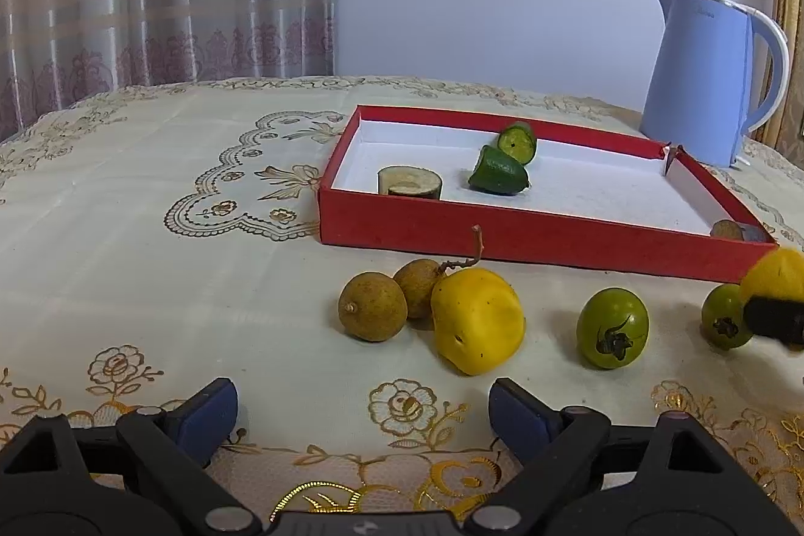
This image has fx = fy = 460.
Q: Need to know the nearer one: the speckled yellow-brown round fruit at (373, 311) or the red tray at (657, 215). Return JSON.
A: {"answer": "speckled yellow-brown round fruit"}
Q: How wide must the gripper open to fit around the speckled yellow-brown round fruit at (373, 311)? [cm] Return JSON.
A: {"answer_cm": 2.8}
